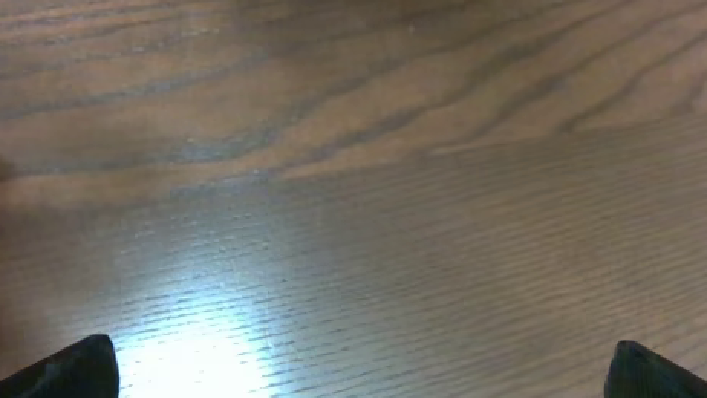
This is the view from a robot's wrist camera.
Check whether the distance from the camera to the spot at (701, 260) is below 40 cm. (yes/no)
Yes.

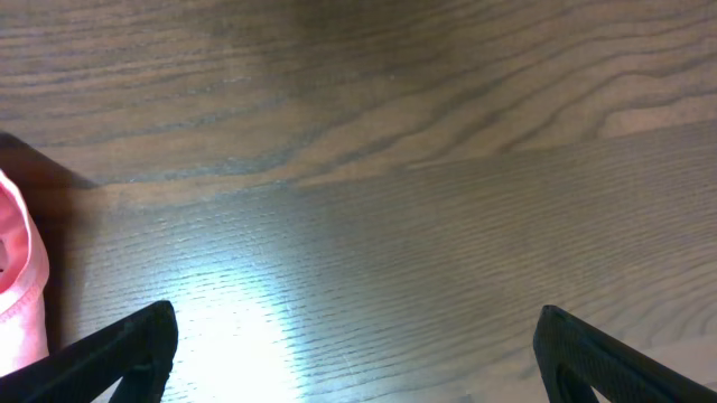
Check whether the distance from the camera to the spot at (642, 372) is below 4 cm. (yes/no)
No.

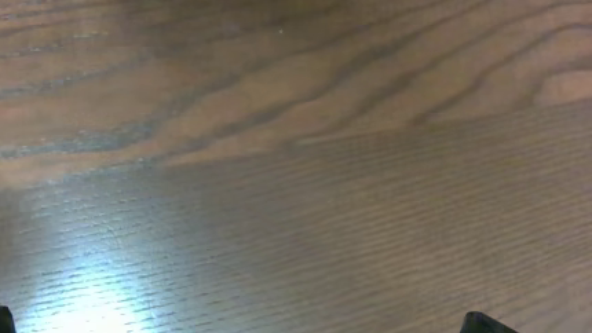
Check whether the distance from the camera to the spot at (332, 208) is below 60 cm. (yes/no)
Yes.

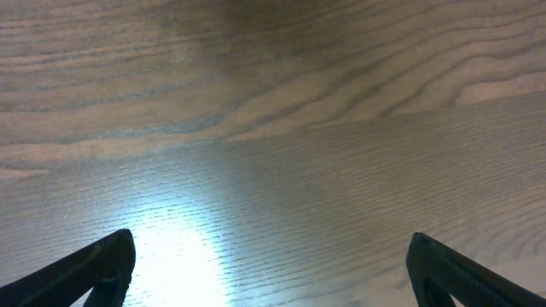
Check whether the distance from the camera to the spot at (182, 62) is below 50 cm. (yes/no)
Yes.

